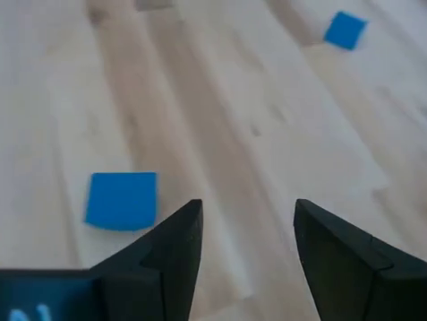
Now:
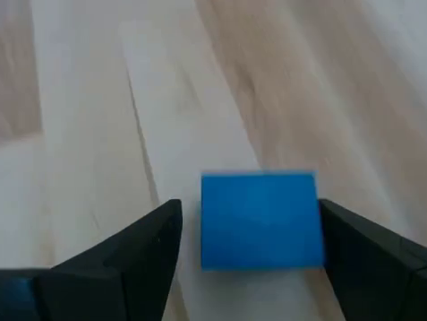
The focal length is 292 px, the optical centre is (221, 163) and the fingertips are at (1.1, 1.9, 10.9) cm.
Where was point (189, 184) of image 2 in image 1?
[84, 180]
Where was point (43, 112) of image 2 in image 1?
out of view
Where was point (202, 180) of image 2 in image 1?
[93, 177]
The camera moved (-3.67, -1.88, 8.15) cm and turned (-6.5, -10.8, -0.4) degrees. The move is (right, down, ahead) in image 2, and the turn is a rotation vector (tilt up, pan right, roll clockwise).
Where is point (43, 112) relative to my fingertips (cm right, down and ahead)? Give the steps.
Same point in image 1: out of view, so can't triangulate
Depth by eye ≈ 13.6 cm
Right of the camera = (x - centre x) · depth / focal length = (43 - 221) · 13.6 / 292 = -8.3 cm
Down from the camera = (y - centre y) · depth / focal length = (112 - 163) · 13.6 / 292 = -2.4 cm
Offset = (right, down, depth) - fingertips = (-8.3, -2.4, 13.6) - (1.1, 1.9, 10.9) = (-9.4, -4.3, 2.7) cm
If I closed now, would that point be between the fingertips? no
